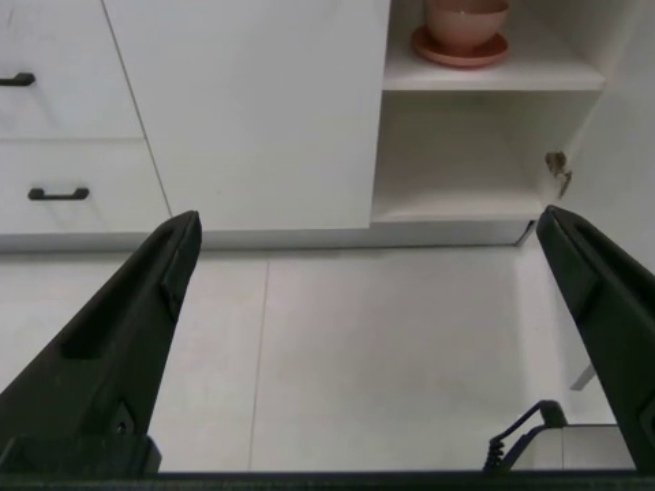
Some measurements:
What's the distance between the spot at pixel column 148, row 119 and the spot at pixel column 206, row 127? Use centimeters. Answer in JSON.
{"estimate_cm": 9.3}

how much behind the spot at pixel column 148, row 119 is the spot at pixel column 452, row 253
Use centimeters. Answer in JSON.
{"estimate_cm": 25.2}

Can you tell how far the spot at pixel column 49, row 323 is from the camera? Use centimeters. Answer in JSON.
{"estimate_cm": 88.5}

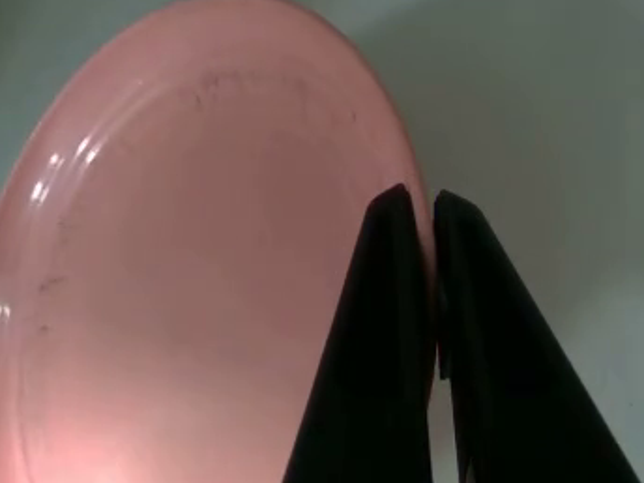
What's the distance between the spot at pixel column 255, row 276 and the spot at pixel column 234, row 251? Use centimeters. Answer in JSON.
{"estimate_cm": 0.9}

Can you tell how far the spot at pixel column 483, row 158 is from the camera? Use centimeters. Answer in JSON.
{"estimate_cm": 19.6}

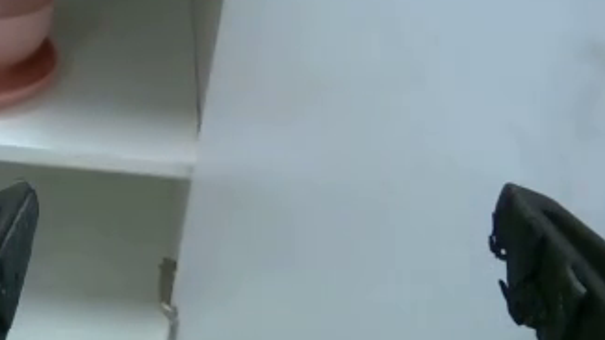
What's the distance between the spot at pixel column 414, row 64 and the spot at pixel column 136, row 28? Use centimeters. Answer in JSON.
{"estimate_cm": 52.3}

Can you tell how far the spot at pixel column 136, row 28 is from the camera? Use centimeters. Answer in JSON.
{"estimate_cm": 68.8}

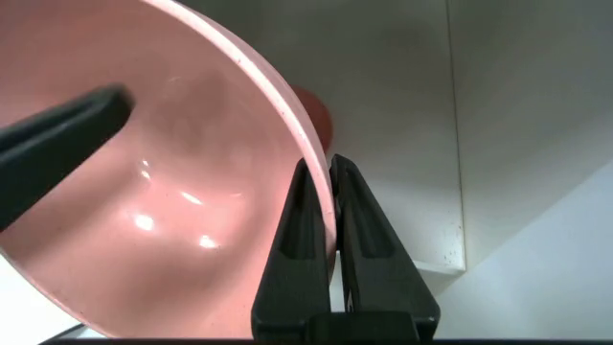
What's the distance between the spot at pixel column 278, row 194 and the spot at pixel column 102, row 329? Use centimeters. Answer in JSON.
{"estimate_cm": 10.1}

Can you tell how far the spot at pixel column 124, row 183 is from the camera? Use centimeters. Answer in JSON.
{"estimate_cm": 16.7}

